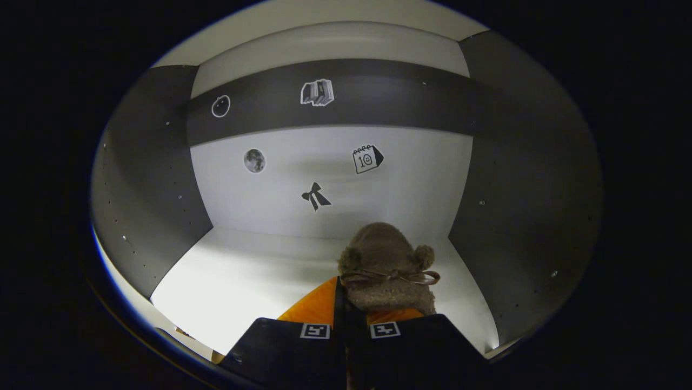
Does the point at (443, 222) appear closer to the camera than the moon sticker at (254, 160) in this picture? (yes/no) No.
I want the one farther from the camera, the fuzzy brown slipper at (386, 268) or the point at (350, 228). Answer in a sentence. The point at (350, 228), it's more distant.
I want to know how far the bow sticker at (315, 196) is from the camera. Tell me briefly. Roughly 26.0 centimeters from the viewpoint.
What's the depth to the point at (454, 155)? Answer in a sentence. That's 21.8 centimeters.
Depth reading at the point at (287, 324)? Answer in a sentence. The point at (287, 324) sits about 5.9 centimeters away.
Give an estimate of the distance between the point at (258, 177) and the bow sticker at (315, 196). Tell me briefly. Approximately 10.1 centimeters.
How far are the fuzzy brown slipper at (386, 268) and the moon sticker at (254, 160) from each other? Answer in a sentence. I get 24.5 centimeters.
Depth to the point at (255, 242), please. Tell me briefly. 27.5 centimeters or so.
